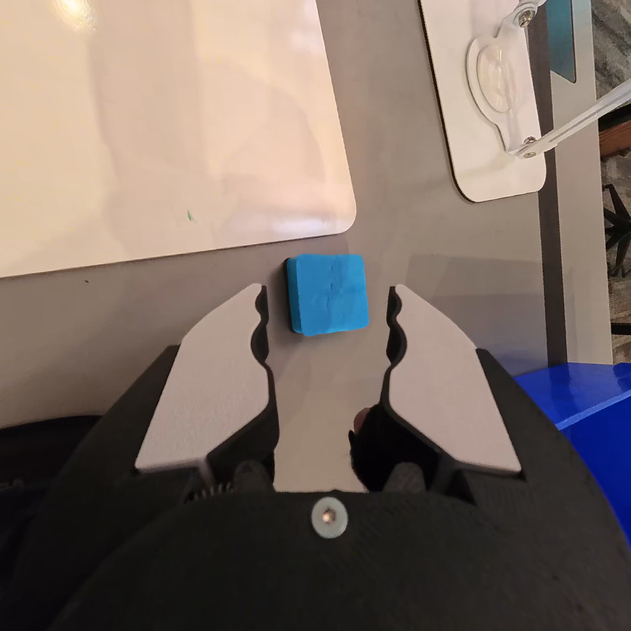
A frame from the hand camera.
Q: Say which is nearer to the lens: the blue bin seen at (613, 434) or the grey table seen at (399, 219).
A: the grey table
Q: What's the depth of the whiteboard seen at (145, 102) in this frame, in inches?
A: 6.3 inches
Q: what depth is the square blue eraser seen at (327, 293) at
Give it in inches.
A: 7.3 inches
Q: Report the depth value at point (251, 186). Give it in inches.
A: 7.3 inches
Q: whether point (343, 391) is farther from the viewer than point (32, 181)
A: yes
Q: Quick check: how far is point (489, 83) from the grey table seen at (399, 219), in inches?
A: 7.2 inches
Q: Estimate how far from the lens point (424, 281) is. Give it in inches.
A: 10.0 inches
